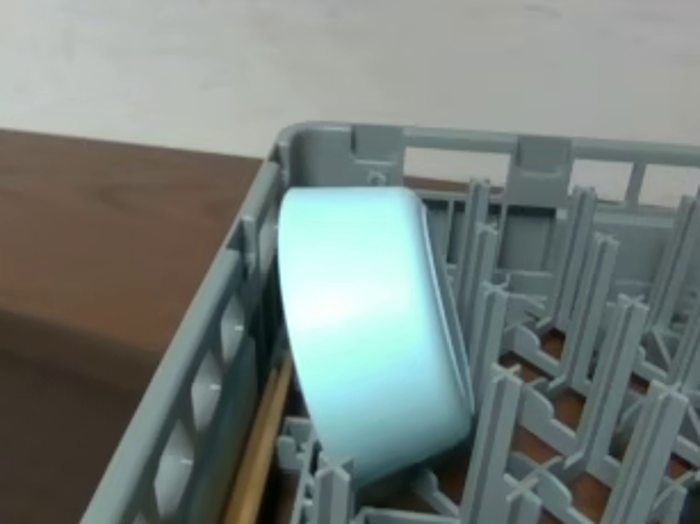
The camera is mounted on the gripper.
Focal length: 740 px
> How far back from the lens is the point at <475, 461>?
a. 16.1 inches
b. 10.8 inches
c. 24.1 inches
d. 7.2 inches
b
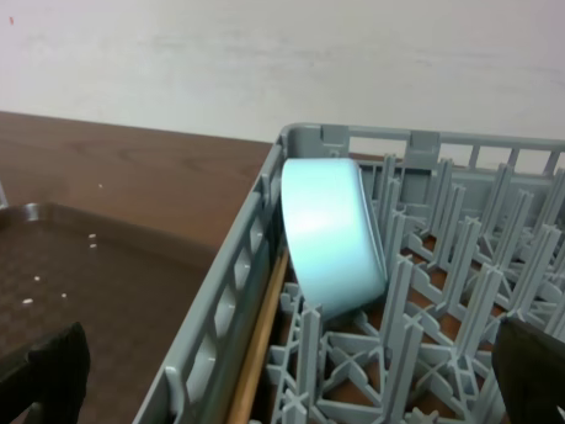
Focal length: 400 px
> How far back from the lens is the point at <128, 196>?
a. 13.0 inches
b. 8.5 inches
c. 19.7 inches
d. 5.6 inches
c
